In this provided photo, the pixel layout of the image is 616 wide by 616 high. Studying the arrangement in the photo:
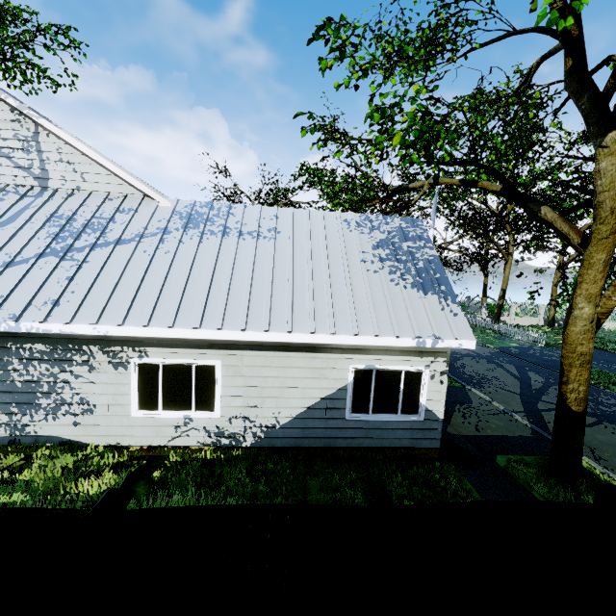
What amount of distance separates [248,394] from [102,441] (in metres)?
3.49

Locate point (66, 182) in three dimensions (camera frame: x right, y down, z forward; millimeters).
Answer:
(-7100, -3699, 9070)

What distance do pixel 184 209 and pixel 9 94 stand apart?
5816mm

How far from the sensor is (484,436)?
30.8ft

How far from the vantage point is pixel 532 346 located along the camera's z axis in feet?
77.8

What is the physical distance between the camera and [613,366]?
61.6ft

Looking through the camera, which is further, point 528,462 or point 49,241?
point 528,462

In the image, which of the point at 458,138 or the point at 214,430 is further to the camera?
the point at 458,138

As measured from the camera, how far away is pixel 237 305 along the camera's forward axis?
7.02 m

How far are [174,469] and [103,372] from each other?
269cm

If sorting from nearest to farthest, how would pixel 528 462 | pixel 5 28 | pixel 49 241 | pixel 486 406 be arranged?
pixel 49 241 → pixel 528 462 → pixel 486 406 → pixel 5 28

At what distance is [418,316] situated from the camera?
739 cm

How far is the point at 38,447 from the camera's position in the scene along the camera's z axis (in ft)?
22.9

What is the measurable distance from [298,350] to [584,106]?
8.24m

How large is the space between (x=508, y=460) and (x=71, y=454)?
1064cm

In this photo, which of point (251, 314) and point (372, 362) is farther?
point (372, 362)

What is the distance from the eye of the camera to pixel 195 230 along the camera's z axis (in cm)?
856

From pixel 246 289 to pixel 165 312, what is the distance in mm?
1845

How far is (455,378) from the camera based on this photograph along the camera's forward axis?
15164 mm

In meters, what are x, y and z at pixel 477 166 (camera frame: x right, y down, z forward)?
(4.43, -3.71, 8.04)

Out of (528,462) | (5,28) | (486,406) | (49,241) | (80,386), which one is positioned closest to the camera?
(80,386)

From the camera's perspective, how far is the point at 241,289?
7.35 meters

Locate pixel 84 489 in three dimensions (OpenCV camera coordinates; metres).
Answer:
(-4.27, 3.46, 5.88)
